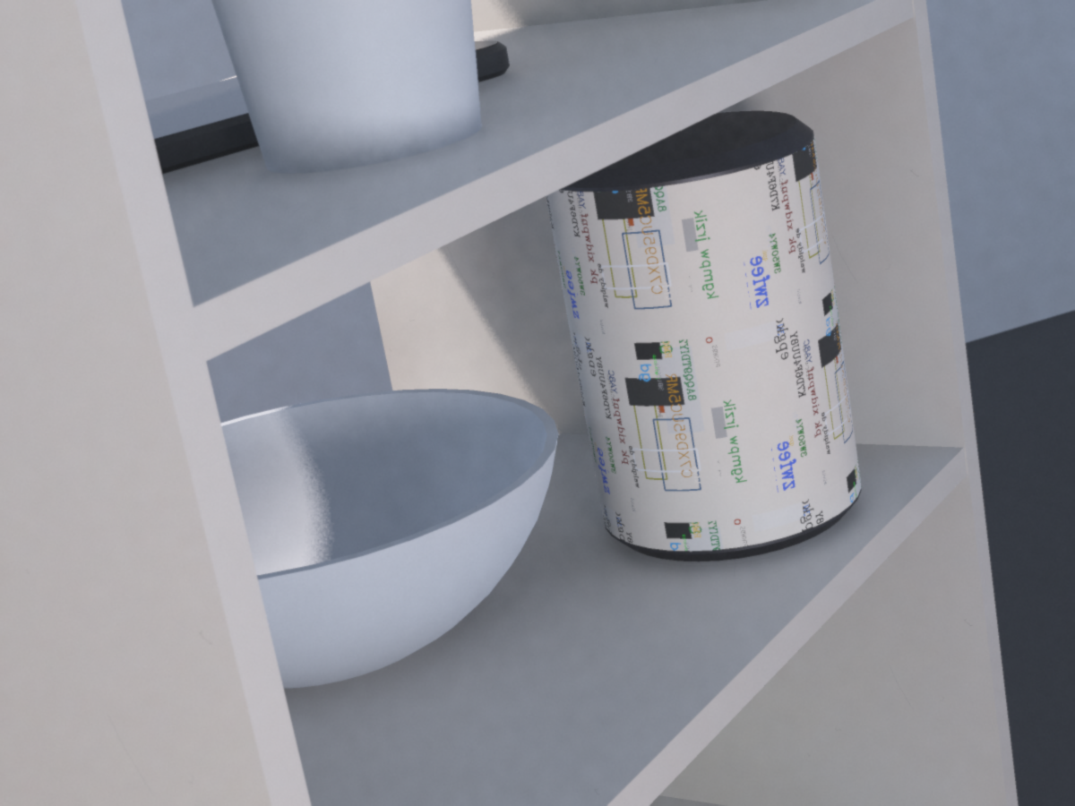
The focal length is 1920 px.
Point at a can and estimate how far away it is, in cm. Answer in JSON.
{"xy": [709, 340], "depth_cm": 49.7}
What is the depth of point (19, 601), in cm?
33.4
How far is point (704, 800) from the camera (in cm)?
67.1
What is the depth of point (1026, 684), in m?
2.809
